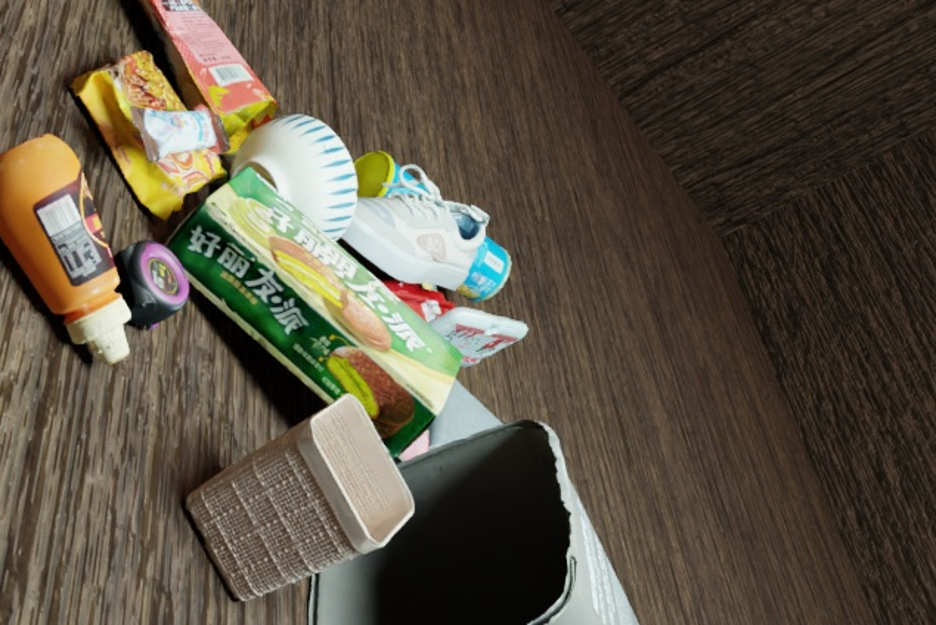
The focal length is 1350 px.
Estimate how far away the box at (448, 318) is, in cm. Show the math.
Opposite edges: (384, 283), (525, 336)
Physical size across the line of sight: about 14.9 cm
Size in pixels = sqrt((525 - 384)^2 + (336 - 283)^2) = 151 px
Depth = focal length * physical size / size in pixels = 1350 * 14.9 / 151 = 133.2 cm
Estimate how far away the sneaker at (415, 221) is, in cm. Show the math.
Opposite edges: (358, 179), (486, 238)
Physical size across the line of sight: about 13.5 cm
Size in pixels = sqrt((486 - 358)^2 + (238 - 179)^2) = 141 px
Depth = focal length * physical size / size in pixels = 1350 * 13.5 / 141 = 129.3 cm
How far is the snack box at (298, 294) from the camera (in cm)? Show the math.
Opposite edges: (201, 204), (437, 416)
Physical size across the line of sight: about 24.6 cm
Size in pixels = sqrt((437 - 201)^2 + (416 - 204)^2) = 317 px
Depth = focal length * physical size / size in pixels = 1350 * 24.6 / 317 = 104.8 cm
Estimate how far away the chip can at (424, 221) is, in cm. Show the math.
Opposite edges: (354, 165), (511, 270)
Physical size across the line of sight: about 20.0 cm
Size in pixels = sqrt((511 - 354)^2 + (270 - 165)^2) = 189 px
Depth = focal length * physical size / size in pixels = 1350 * 20.0 / 189 = 142.9 cm
